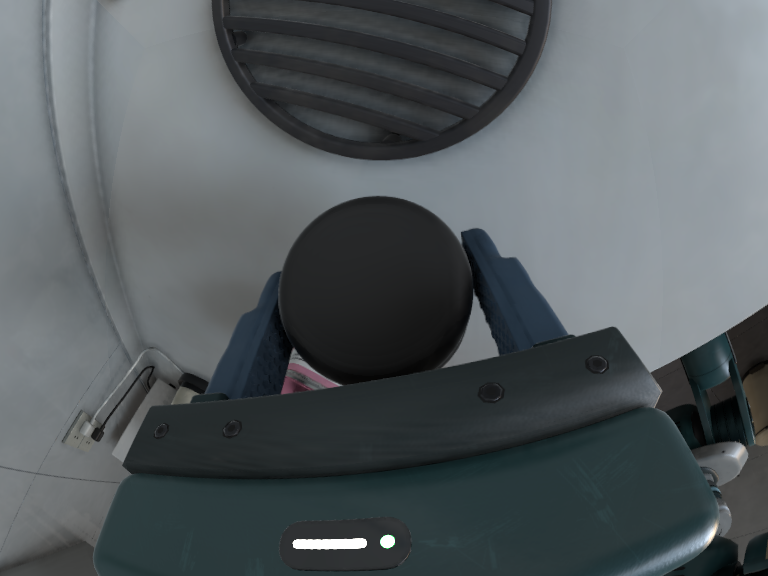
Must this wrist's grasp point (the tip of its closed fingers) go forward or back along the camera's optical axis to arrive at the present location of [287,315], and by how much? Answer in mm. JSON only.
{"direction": "back", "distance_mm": 35}

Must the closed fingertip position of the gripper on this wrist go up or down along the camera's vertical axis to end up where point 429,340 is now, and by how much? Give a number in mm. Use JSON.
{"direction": "down", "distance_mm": 24}

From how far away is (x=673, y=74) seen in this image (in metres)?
0.112

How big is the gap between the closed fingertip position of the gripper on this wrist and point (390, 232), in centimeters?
3.8

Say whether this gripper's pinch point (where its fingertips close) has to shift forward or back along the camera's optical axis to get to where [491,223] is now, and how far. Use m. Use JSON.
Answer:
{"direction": "forward", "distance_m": 0.063}

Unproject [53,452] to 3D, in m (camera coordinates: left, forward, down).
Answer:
(0.659, 0.432, 0.328)

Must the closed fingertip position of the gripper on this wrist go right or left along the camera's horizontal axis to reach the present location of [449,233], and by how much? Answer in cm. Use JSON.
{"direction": "right", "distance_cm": 2.4}

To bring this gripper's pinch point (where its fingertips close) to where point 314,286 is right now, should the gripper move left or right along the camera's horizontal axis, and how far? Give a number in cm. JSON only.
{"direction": "left", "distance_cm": 2.1}

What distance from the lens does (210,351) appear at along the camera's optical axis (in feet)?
1.753

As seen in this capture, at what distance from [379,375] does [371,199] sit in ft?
0.196

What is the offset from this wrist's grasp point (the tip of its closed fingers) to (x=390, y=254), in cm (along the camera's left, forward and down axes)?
(-0.5, -3.7, -0.3)

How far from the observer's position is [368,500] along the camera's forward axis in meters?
0.045

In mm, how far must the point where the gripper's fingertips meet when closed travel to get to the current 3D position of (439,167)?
87

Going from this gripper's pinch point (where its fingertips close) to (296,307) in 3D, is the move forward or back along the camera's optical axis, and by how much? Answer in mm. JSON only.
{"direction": "back", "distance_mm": 36}

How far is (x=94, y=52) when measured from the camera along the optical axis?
0.623ft

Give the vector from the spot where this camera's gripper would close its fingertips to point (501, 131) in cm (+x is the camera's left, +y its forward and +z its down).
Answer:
(-6.6, 2.0, -7.7)

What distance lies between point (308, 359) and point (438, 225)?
0.204ft

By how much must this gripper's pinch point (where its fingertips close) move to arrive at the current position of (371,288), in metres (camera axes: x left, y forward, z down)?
(0.002, -0.039, 0.008)

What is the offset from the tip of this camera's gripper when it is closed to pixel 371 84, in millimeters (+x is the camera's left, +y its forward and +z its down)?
(4, 6, -95)

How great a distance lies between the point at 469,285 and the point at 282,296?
0.208 ft
